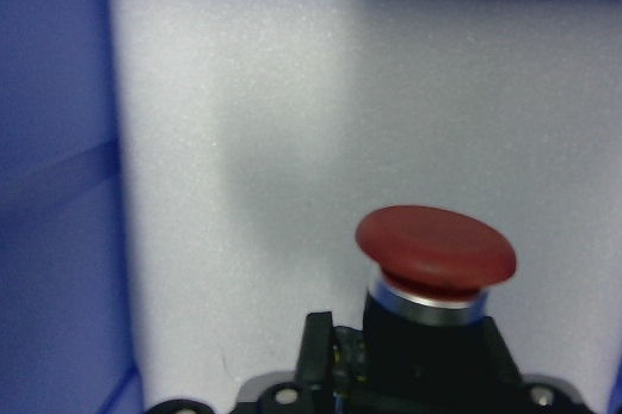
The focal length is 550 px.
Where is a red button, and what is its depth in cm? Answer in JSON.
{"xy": [437, 253], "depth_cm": 13.2}
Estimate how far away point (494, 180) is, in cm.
18.4
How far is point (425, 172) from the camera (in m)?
0.183
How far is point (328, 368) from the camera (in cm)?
13.0
